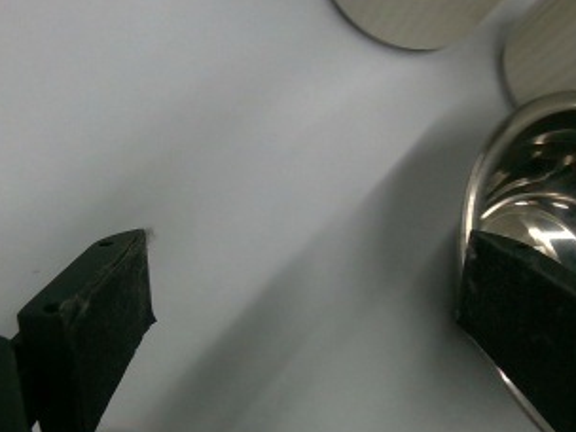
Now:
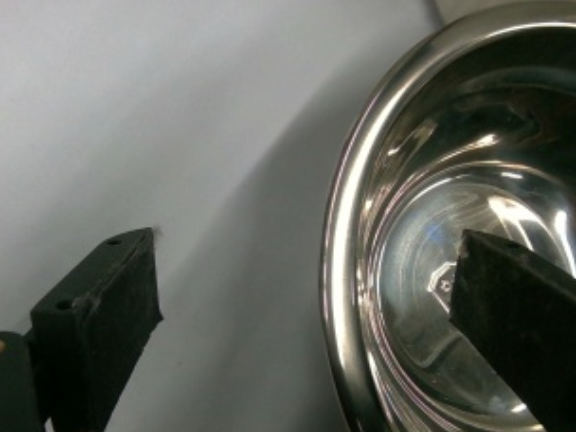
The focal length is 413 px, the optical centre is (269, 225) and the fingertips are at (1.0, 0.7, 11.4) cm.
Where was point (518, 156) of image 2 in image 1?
[564, 193]
